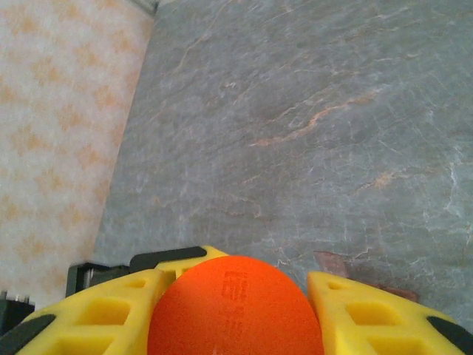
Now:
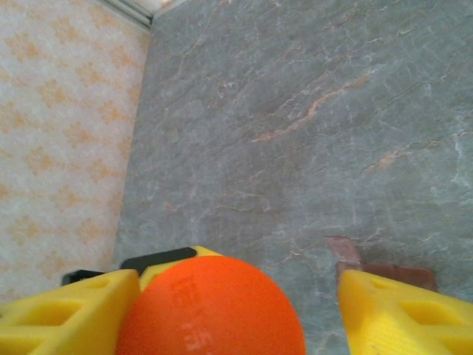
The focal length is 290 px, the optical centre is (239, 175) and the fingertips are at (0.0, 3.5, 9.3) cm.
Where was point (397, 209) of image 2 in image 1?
[388, 230]
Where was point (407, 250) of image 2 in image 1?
[394, 271]
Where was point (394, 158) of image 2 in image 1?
[390, 179]
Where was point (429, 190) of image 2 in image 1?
[421, 215]
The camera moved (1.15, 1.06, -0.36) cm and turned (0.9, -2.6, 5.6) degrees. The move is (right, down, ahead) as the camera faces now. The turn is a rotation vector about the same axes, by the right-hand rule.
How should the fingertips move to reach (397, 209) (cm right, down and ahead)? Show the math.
Same point in image 1: (388, 230)
Lens distortion: small
Corrected for the turn = (388, 230) rotated by (-0.9, 2.6, -5.6) degrees = (411, 220)
Parallax in x = 411 - 397 = 14 px
Pixels from centre = 411 - 239 = 172 px
Depth = (focal length * move right - pixels from centre * move ahead) / parallax = (290 * 1.15 - 172 * (-0.36)) / 14 = (333.5 - (-61.92)) / 14 = 395.42 / 14 = 28.2 cm
Right of the camera: about 15.5 cm
Down from the camera: about 3.4 cm
From the fingertips = (right, down, depth) - fingertips = (15.5, 3.4, 28.2) - (0.0, 3.5, 9.3) = (15.5, -0.1, 18.9) cm
Would closing now pinch that exact spot? no
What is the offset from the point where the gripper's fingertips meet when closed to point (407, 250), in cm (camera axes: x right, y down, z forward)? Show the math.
Same point in image 1: (394, 271)
Lens distortion: small
Corrected for the turn = (394, 271) rotated by (-0.9, 2.6, -5.6) degrees = (421, 262)
Parallax in x = 421 - 407 = 14 px
Pixels from centre = 421 - 239 = 182 px
Depth = (focal length * move right - pixels from centre * move ahead) / parallax = (290 * 1.15 - 182 * (-0.36)) / 14 = (333.5 - (-65.52)) / 14 = 399.02 / 14 = 28.5 cm
Right of the camera: about 16.7 cm
Down from the camera: about 7.5 cm
From the fingertips = (right, down, depth) - fingertips = (16.7, 7.5, 28.5) - (0.0, 3.5, 9.3) = (16.7, 4.0, 19.2) cm
Would closing now pinch that exact spot? no
